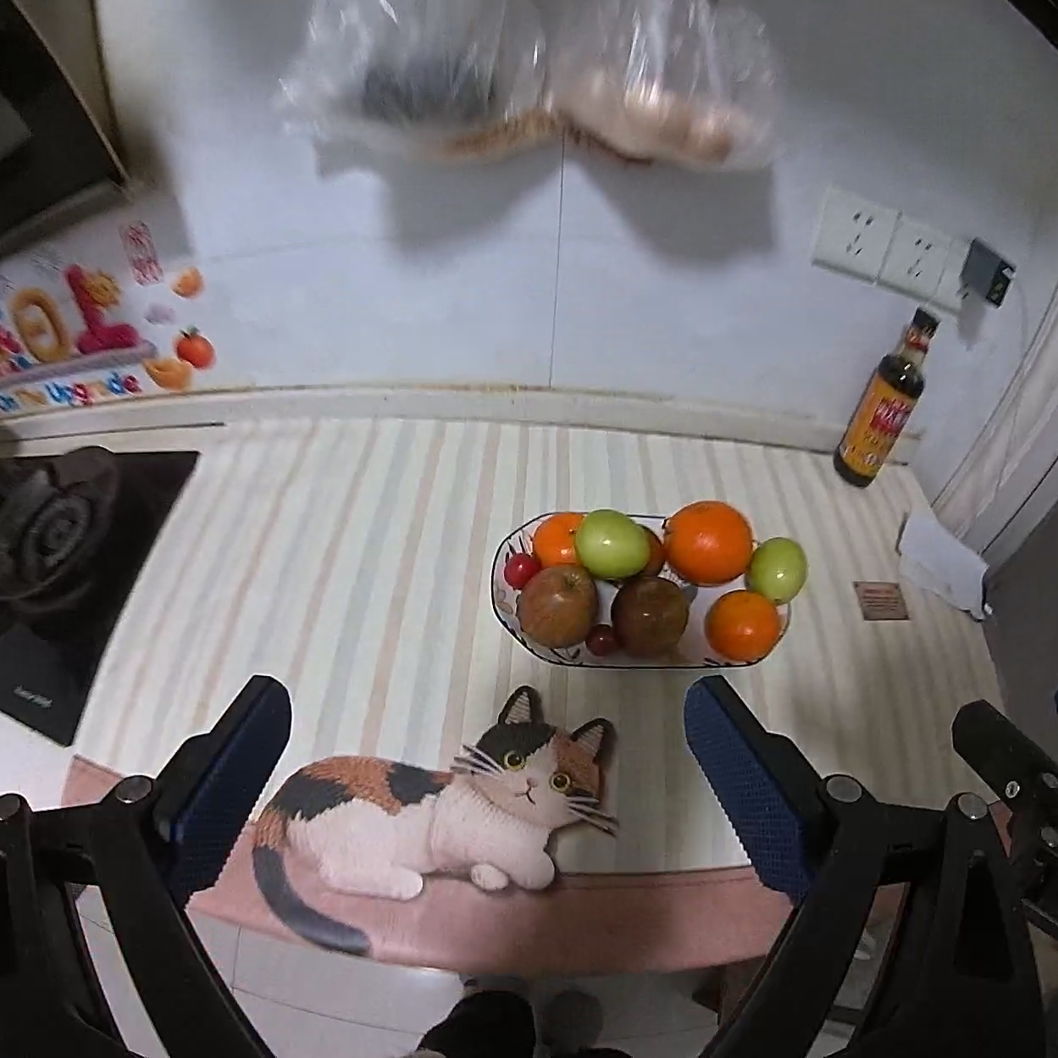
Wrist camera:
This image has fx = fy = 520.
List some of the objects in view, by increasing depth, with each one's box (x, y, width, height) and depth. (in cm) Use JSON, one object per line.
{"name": "white wall socket", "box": [812, 186, 88, 96], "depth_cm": 35.7}
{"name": "orange fruit", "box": [705, 590, 78, 73], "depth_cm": 37.4}
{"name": "brown apple", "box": [612, 578, 78, 81], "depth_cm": 37.9}
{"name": "brown apple", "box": [518, 564, 80, 85], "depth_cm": 38.2}
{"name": "green apple", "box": [574, 509, 77, 71], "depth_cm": 38.4}
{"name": "green apple", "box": [746, 537, 62, 67], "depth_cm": 39.2}
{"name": "small red fruit", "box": [585, 624, 37, 33], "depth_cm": 39.8}
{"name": "orange fruit", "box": [664, 501, 90, 85], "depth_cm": 40.8}
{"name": "dark sauce bottle", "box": [834, 308, 105, 180], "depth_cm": 43.5}
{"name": "orange fruit", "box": [532, 512, 52, 56], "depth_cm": 43.6}
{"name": "small red fruit", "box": [503, 553, 39, 37], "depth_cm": 43.9}
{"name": "small red fruit", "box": [174, 329, 41, 40], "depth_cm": 55.6}

